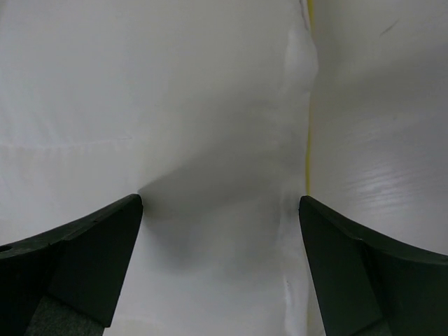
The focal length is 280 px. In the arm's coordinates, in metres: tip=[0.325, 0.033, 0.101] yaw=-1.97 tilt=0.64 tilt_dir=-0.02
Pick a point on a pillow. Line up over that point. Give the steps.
Pillow: pixel (174, 105)
Where the gripper would land: (222, 199)
Gap right in the picture: about -0.027 m
Gap up in the picture: about 0.051 m
Picture right, in the arm's axes = (cos(yaw), sin(yaw)) = (cos(-1.97), sin(-1.97)) = (-0.389, -0.921)
Picture up, in the arm's axes = (-sin(yaw), cos(yaw)) = (0.921, -0.389)
Move = gap right * picture right + gap up * picture up = -0.027 * (-0.389, -0.921) + 0.051 * (0.921, -0.389) = (0.057, 0.005) m
Goal = tip + move = (0.325, 0.033) + (0.057, 0.005) = (0.382, 0.038) m
Length of the move = sqrt(0.057^2 + 0.005^2) = 0.057 m
Lined up already (within 0.02 m)? 0.057 >= 0.02, so no
